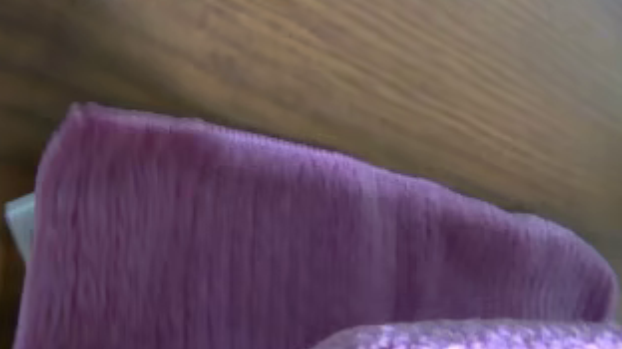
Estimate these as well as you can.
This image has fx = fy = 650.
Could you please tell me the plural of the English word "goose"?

It's "geese".

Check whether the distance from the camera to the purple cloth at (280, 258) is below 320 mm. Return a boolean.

true

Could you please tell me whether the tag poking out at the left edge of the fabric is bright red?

No, it's whitish.

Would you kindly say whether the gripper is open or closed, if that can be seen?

Sorry, the gripper can't be clearly seen.

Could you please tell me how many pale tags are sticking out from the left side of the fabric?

There is one pale tag sticking out on the left side.

